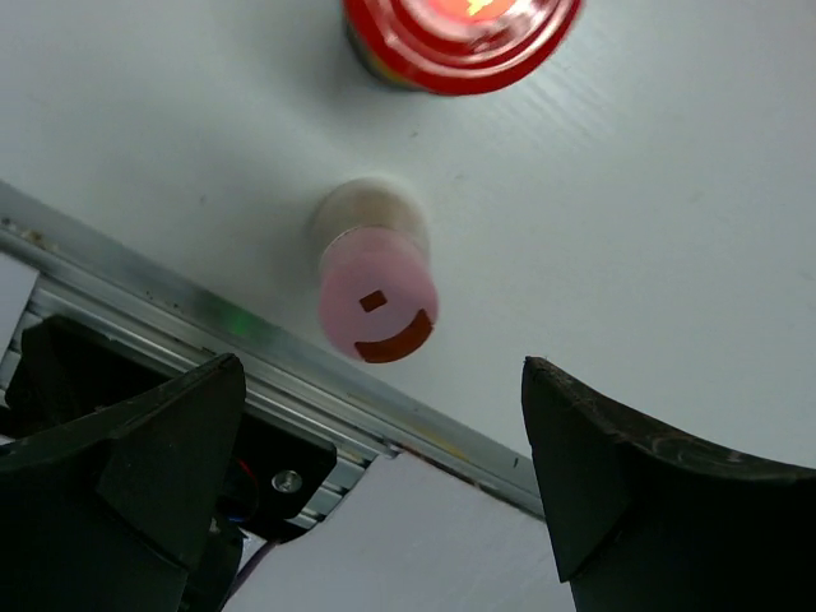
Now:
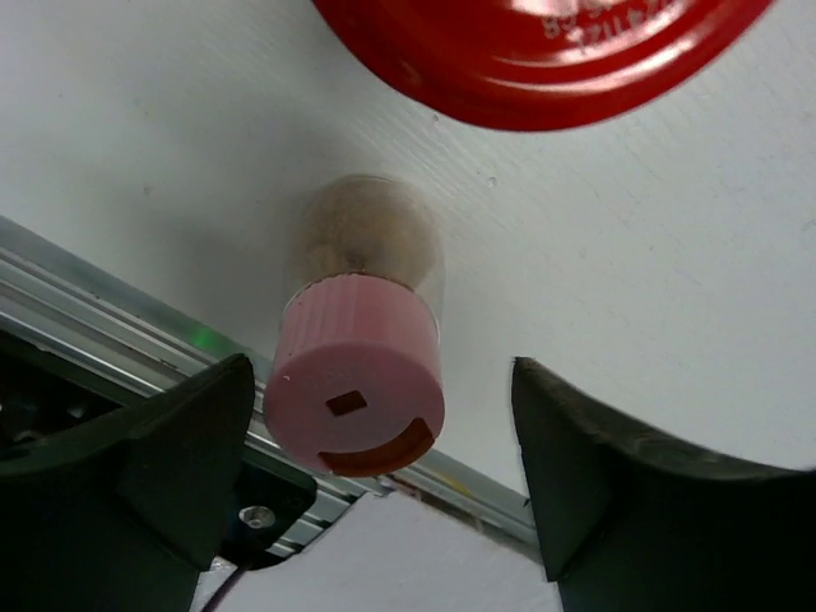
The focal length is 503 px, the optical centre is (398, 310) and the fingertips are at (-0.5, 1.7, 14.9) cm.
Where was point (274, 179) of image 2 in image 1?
[297, 185]
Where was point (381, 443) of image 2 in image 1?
[397, 331]
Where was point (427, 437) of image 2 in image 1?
[428, 325]
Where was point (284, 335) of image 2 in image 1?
[327, 265]
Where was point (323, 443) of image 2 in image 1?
[357, 333]
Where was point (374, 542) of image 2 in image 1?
[387, 505]
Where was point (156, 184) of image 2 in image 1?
[208, 193]
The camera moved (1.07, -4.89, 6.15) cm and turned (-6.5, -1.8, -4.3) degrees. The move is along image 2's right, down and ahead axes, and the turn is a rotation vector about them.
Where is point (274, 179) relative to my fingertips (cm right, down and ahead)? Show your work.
In image 1: (297, 185)
Lens distortion: small
Without the rotation = (297, 185) rotated by (6.5, 1.8, 4.3) degrees = (322, 116)
Disparity in y = 116 - 179 = -63 px
Pixels from centre = 116 - 310 = -194 px
Depth = (focal length * move down - pixels from centre * move ahead) / disparity = (503 * (-4.89) - (-194) * 6.15) / (-63) = (-2459.67 - (-1193.1)) / (-63) = -1266.57 / (-63) = 20.1 cm
Right of the camera = (x - centre x) * depth / focal length = (274 - 398) * 20.1 / 503 = -5.0 cm
Down from the camera = (y - centre y) * depth / focal length = (179 - 310) * 20.1 / 503 = -5.2 cm
Offset = (right, down, depth) - fingertips = (-5.0, -5.2, 20.1) - (-0.5, 1.7, 14.9) = (-4.5, -6.9, 5.2) cm
Is that point where the fingertips would close? no
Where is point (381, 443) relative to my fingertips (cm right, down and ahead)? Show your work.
In image 1: (397, 331)
Lens distortion: small
Without the rotation = (397, 331) rotated by (6.5, 1.8, 4.3) degrees = (413, 274)
Disparity in y = 274 - 443 = -169 px
Pixels from centre = 274 - 310 = -36 px
Depth = (focal length * move down - pixels from centre * move ahead) / disparity = (503 * (-4.89) - (-36) * 6.15) / (-169) = (-2459.67 - (-221.4)) / (-169) = -2238.27 / (-169) = 13.2 cm
Right of the camera = (x - centre x) * depth / focal length = (381 - 398) * 13.2 / 503 = -0.4 cm
Down from the camera = (y - centre y) * depth / focal length = (443 - 310) * 13.2 / 503 = 3.5 cm
Offset = (right, down, depth) - fingertips = (-0.4, 3.5, 13.2) - (-0.5, 1.7, 14.9) = (0.1, 1.8, -1.7) cm
Is that point where the fingertips would close? yes
